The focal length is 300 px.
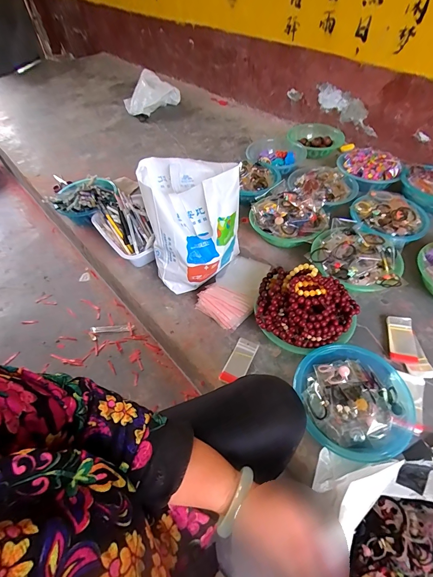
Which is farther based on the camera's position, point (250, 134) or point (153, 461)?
point (250, 134)

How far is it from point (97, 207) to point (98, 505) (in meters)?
0.961

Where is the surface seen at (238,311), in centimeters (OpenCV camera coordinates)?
(5.7, 6.0, 76.4)

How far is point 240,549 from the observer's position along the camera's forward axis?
0.667 m

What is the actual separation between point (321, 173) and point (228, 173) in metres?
0.555

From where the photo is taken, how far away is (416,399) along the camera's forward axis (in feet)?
2.122

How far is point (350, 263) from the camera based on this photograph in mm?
797

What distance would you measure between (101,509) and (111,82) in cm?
277.3

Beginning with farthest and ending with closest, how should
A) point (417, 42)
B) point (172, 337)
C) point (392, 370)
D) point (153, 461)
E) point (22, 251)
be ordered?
point (22, 251), point (417, 42), point (172, 337), point (392, 370), point (153, 461)

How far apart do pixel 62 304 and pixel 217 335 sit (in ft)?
2.243

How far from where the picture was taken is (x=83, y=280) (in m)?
1.196

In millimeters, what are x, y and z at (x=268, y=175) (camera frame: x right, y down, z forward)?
(192, -417, 1097)

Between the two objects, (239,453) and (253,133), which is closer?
(239,453)

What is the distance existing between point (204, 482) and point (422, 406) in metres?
0.550

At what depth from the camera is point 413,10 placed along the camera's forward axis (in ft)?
3.170

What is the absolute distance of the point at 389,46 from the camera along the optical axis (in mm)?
1059

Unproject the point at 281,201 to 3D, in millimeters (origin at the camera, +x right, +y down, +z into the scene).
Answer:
(202, -270, 923)

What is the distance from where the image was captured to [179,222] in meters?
0.711

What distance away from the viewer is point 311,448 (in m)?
0.607

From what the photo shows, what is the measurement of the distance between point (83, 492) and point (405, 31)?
4.898 ft

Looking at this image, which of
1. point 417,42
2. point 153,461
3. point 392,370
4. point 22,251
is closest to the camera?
point 153,461

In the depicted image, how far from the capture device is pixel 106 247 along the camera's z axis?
983 millimetres

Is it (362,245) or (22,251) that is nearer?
(362,245)
